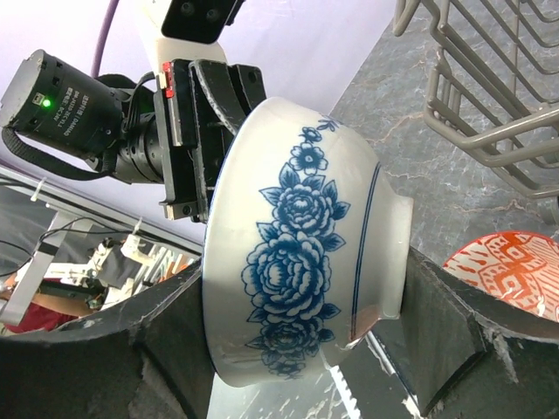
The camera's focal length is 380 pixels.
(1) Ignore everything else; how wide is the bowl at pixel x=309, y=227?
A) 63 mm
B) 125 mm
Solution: A
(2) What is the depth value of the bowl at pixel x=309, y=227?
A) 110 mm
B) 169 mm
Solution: A
